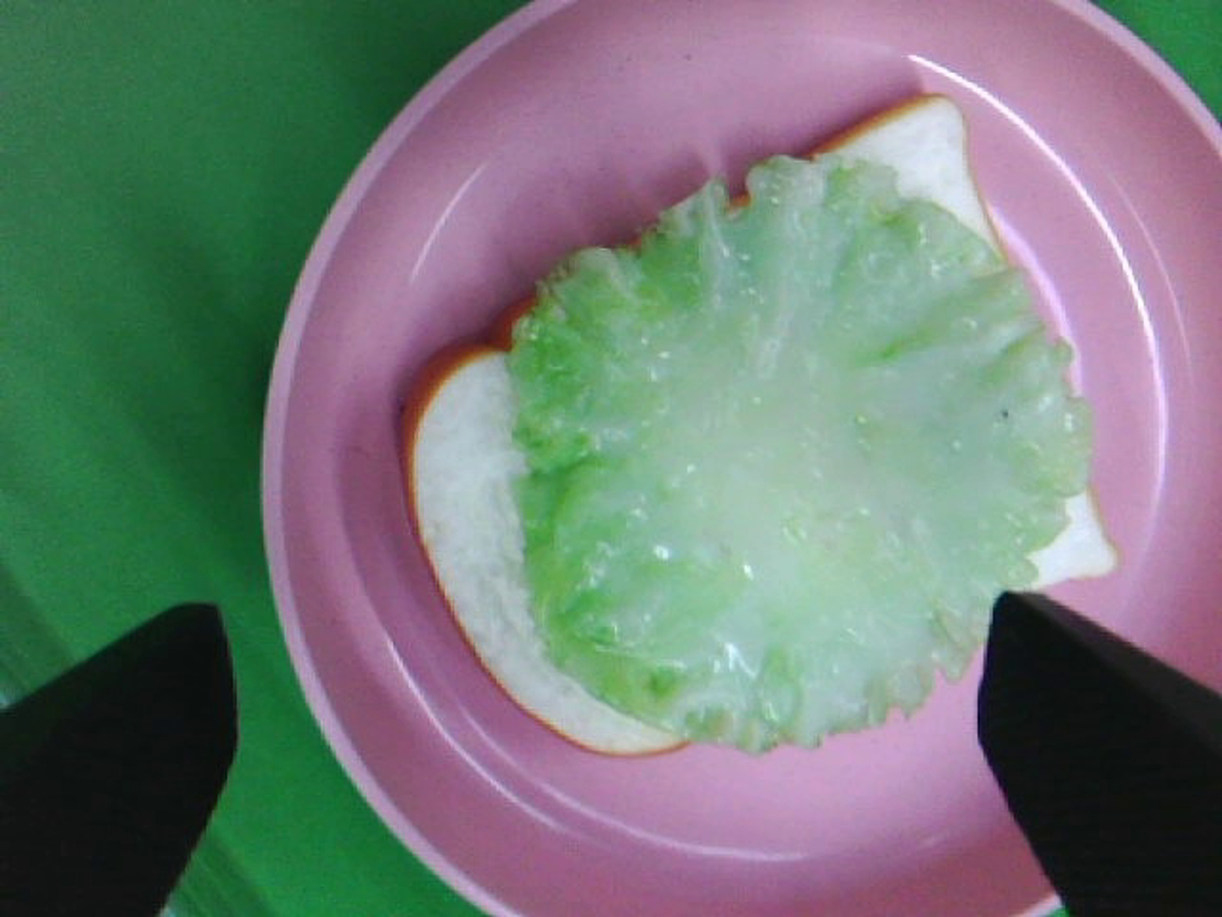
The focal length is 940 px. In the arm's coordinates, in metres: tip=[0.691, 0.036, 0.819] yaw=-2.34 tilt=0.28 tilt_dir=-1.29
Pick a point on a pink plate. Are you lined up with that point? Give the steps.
Pink plate: pixel (587, 113)
Where the gripper would land: (557, 544)
Offset right in the image ≈ 0.006 m
Offset up in the image ≈ 0.083 m
Image right, in the arm's axes = (cos(yaw), sin(yaw)) = (cos(-2.34), sin(-2.34)) = (-0.696, -0.718)
Image up, in the arm's axes = (-sin(yaw), cos(yaw)) = (0.718, -0.696)
Move = offset right · image right + offset up · image up = 0.006 · (-0.696, -0.718) + 0.083 · (0.718, -0.696) = (0.055, -0.062) m
Goal = tip + move = (0.691, 0.036) + (0.055, -0.062) = (0.746, -0.026) m
Distance to move = √(0.055² + (-0.062)²) = 0.083 m
Lined up (within 0.02 m)? 0.083 ≥ 0.02, so no
